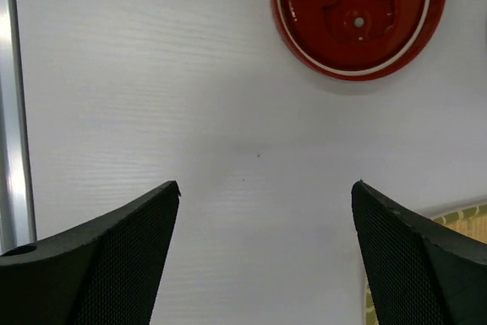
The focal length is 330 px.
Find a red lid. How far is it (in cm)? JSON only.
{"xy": [358, 2], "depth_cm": 22.2}
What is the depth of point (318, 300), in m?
0.274
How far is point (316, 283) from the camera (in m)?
0.271
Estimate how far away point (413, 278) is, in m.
0.090
